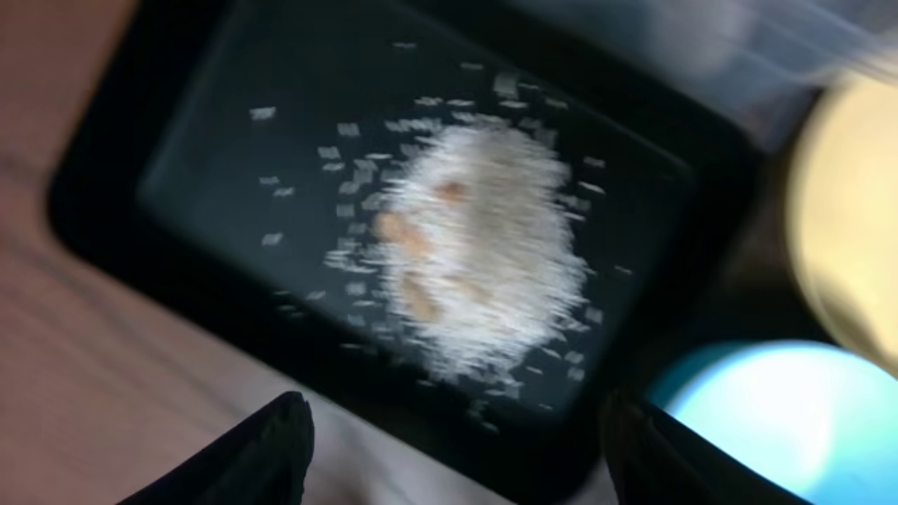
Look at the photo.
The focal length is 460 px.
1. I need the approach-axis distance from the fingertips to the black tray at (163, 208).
The black tray at (163, 208) is 14.7cm ahead.
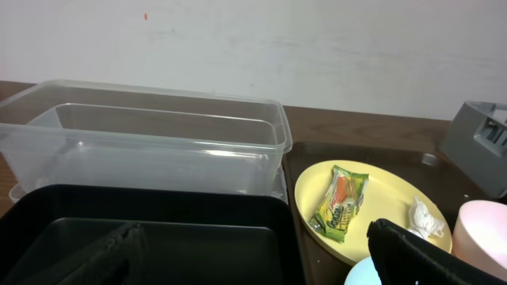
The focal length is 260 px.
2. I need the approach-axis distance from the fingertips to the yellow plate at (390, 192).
The yellow plate at (390, 192) is 23.0cm ahead.
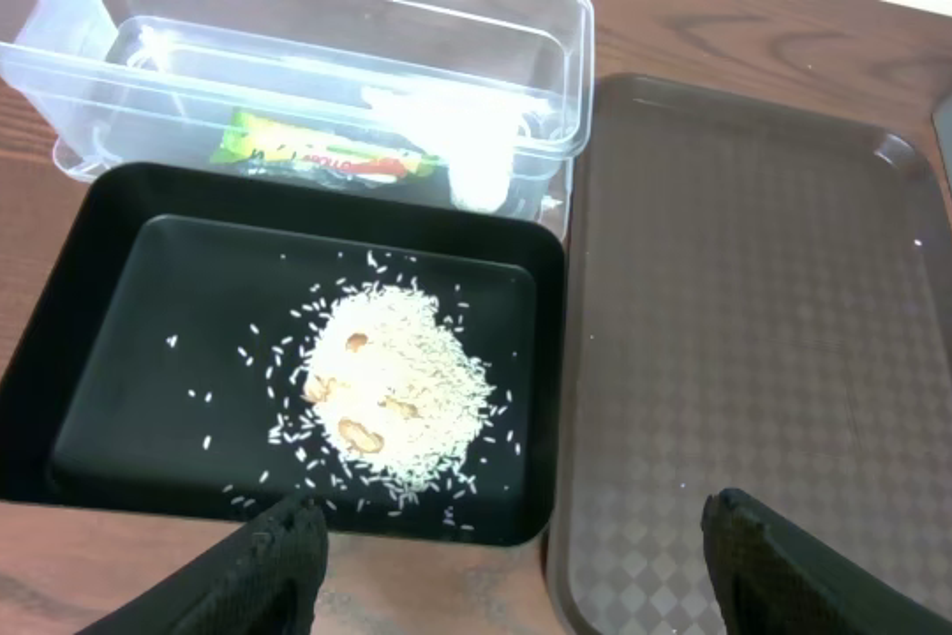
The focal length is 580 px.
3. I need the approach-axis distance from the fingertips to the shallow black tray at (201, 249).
The shallow black tray at (201, 249) is 25.9cm ahead.
